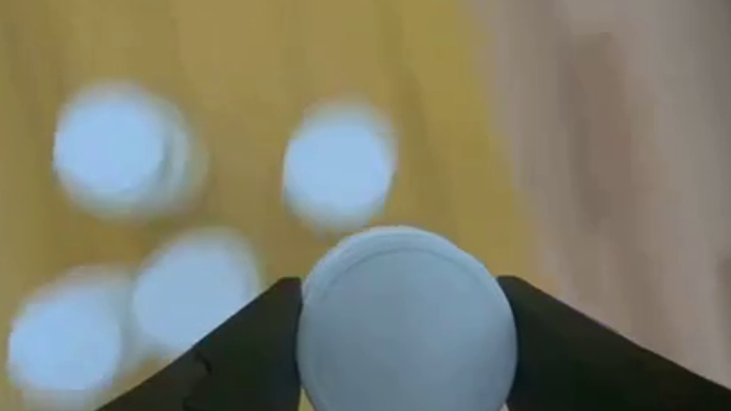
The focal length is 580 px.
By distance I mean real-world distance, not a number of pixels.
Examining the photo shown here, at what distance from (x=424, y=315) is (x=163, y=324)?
0.389 feet

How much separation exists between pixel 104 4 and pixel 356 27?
0.371 feet

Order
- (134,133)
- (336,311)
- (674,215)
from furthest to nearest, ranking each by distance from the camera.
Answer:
(674,215) → (134,133) → (336,311)

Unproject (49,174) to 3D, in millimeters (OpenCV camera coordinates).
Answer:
(-138, -14, 245)

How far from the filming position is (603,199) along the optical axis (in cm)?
27.2

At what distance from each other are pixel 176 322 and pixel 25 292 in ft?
0.356

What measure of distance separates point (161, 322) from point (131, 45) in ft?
0.445

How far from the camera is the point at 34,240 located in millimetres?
247

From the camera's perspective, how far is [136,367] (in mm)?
185

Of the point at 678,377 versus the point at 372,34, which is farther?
the point at 372,34

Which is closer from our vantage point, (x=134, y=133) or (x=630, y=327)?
(x=134, y=133)

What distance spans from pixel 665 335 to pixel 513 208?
92 mm

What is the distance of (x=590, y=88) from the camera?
0.273 meters

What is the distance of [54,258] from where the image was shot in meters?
0.245

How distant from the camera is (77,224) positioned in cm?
24.7

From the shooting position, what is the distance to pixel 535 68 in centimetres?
27.0

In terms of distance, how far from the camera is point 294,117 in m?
0.259

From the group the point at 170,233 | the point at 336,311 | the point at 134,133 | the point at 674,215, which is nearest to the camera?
the point at 336,311

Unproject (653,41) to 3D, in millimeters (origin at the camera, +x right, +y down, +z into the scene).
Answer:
(135, -77, 276)

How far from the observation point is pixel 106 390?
0.588ft

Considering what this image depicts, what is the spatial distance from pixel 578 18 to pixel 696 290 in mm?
138

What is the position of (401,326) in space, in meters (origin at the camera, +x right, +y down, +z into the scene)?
(0.005, 0.019, 0.090)

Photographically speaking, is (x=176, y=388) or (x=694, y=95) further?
(x=694, y=95)
